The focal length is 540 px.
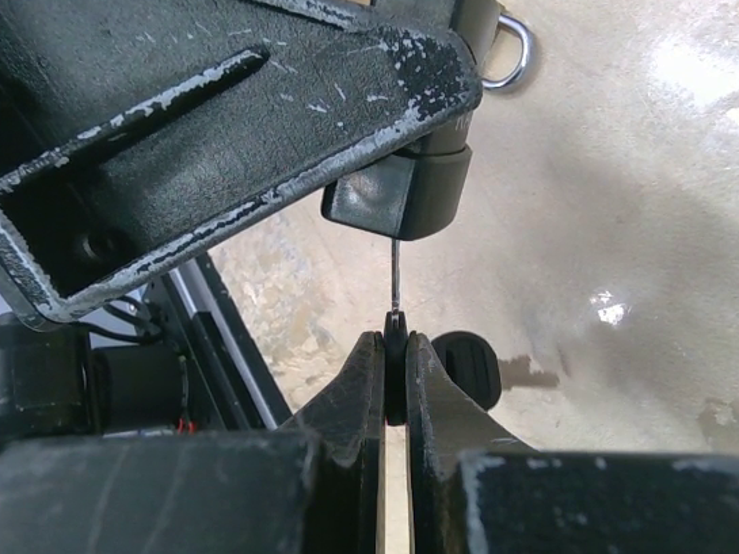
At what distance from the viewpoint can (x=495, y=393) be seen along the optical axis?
0.169m

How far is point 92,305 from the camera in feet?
0.304

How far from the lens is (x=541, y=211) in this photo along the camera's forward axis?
212mm

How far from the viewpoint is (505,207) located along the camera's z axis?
0.737ft

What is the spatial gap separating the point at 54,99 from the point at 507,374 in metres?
0.184

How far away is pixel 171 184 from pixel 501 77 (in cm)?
17.4

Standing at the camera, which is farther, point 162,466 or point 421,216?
point 421,216

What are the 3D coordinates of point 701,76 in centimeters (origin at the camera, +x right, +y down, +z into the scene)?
(11.0, -6.7, 17.0)

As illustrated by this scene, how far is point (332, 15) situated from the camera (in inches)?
3.27

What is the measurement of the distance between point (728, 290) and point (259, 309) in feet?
0.903

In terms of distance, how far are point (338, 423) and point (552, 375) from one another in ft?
0.476

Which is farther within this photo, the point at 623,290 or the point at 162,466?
the point at 623,290

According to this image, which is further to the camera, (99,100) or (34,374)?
(34,374)

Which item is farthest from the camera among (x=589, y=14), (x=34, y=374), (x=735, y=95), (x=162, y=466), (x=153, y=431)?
(x=153, y=431)

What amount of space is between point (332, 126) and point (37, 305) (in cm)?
5.7

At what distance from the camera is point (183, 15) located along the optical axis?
8.7 cm

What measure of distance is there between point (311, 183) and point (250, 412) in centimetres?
30.8

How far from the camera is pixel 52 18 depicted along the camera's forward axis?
0.293 ft

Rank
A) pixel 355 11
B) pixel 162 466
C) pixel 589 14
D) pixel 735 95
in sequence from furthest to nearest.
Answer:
pixel 589 14 → pixel 735 95 → pixel 355 11 → pixel 162 466

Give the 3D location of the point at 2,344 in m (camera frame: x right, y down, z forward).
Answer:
(-0.212, 0.039, 0.318)

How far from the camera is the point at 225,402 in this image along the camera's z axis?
0.382 metres

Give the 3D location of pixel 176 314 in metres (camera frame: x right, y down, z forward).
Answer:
(-0.151, 0.030, 0.428)

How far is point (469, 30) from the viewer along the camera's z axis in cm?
9.2
